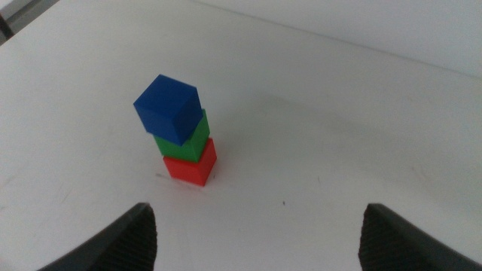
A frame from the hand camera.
Suppose the image is rotated 180 degrees. Which of the blue cube at 168,105 or the green cube at 188,153 would end up nearer the top edge?
the green cube
Sliding the blue cube at 168,105 straight sideways out of the frame, which way is the shorter trip, right or left?
left
